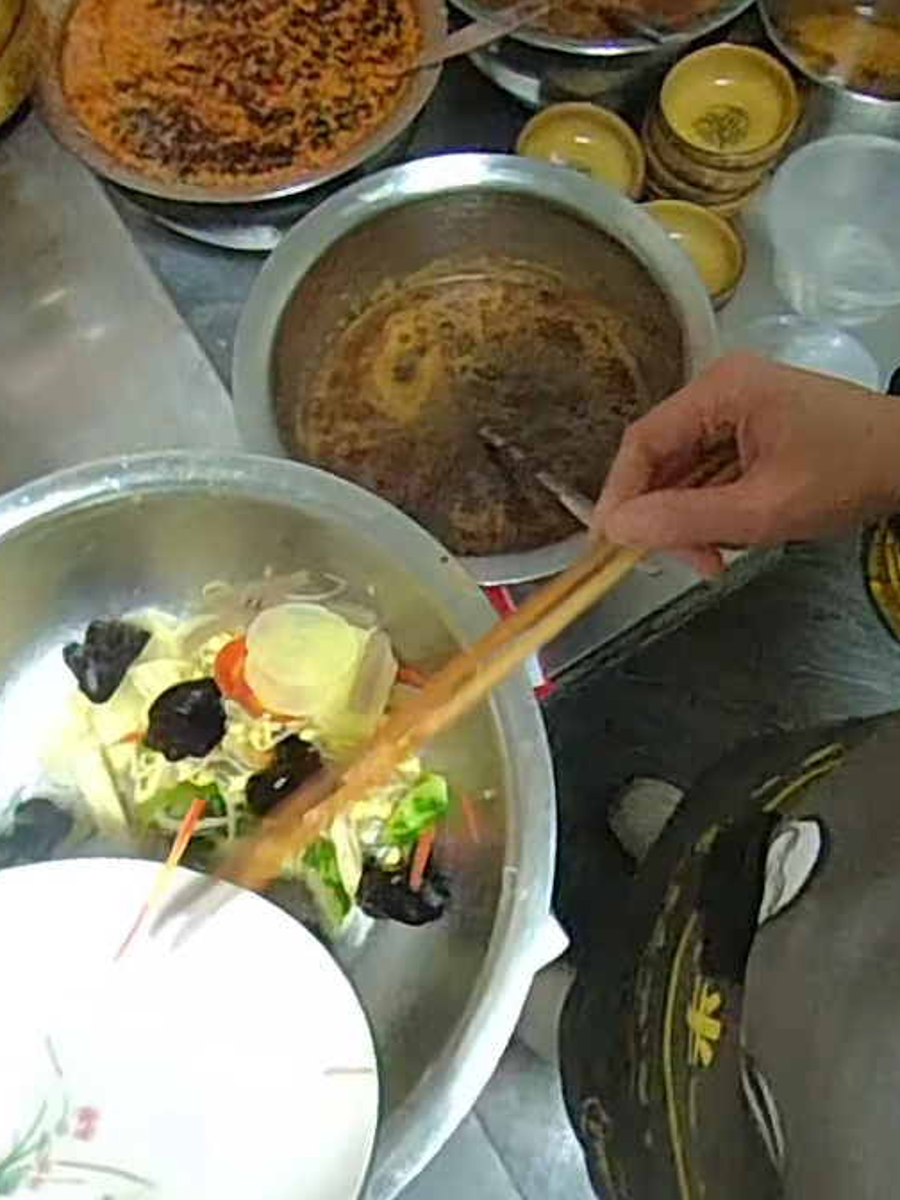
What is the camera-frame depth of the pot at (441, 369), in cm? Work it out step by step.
Edge pixels: (268, 256), (613, 459)
Actual size across the view ≈ 26.9 cm
Size in the image = √((613 − 268)² + (459 − 256)²) = 400 px
Focal length ≈ 1040 px
Distance = focal length × actual size / size in the image = 1040 × 26.9 / 400 = 69.9 cm
